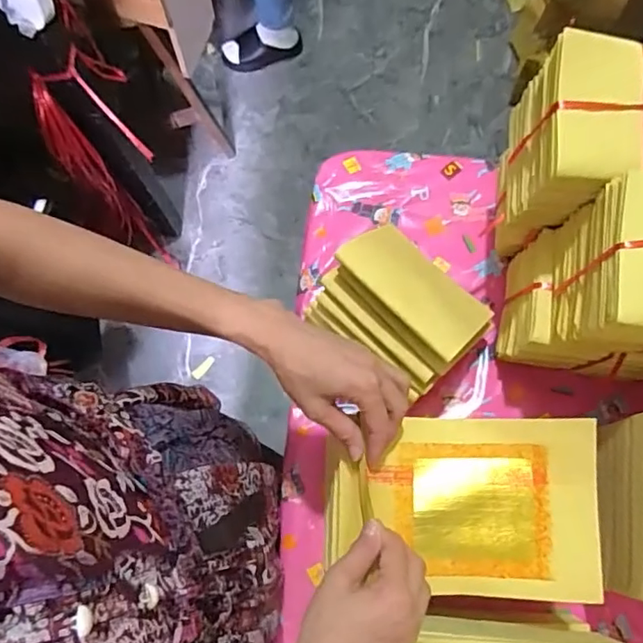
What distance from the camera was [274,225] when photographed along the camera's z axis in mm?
1512

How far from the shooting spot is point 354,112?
5.329ft

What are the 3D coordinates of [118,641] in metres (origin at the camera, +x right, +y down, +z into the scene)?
(-0.096, 0.151, 0.251)

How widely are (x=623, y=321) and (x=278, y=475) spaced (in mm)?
395

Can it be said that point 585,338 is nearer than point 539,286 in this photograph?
Yes

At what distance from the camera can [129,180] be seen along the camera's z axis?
1.24m

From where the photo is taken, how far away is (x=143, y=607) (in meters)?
0.28

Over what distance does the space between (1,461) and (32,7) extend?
2.694 ft

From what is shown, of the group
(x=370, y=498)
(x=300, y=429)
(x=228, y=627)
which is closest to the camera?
(x=228, y=627)

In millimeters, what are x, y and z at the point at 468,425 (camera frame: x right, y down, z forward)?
(136, 97, 495)

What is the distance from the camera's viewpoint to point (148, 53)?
151.0 cm

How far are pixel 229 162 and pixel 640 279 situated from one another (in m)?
1.32

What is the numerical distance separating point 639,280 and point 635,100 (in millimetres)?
148

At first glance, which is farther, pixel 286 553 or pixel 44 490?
pixel 286 553

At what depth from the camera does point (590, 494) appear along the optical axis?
450 millimetres

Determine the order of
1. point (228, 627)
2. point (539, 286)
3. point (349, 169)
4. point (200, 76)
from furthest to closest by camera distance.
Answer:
point (200, 76), point (349, 169), point (539, 286), point (228, 627)

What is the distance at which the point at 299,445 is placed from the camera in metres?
0.62

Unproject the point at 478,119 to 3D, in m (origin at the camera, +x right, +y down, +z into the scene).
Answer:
(0.439, -0.555, 1.577)

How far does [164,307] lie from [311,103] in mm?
1351

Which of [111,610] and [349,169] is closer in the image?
[111,610]

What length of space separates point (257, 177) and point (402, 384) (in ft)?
3.95

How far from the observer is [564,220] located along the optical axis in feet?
1.75

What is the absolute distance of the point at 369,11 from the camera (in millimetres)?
1704
